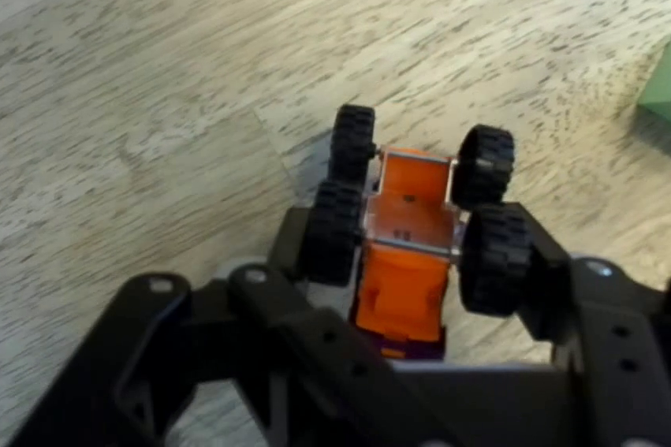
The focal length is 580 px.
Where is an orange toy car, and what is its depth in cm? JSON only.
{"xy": [385, 223], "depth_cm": 15.2}
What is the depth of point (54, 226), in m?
0.205
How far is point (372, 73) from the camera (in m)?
0.205
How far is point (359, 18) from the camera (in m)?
0.203
